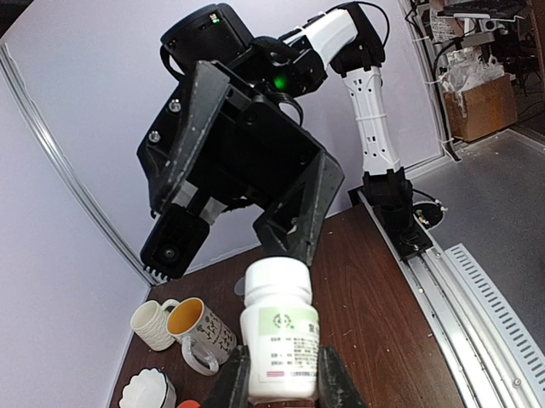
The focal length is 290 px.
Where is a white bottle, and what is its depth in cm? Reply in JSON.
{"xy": [278, 319], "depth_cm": 8.7}
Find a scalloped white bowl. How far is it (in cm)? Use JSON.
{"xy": [150, 390], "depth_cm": 47.9}
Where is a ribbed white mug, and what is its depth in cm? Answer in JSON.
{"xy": [148, 320], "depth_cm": 60.4}
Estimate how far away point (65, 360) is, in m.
0.472
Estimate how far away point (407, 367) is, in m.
0.341
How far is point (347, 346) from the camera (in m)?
0.419
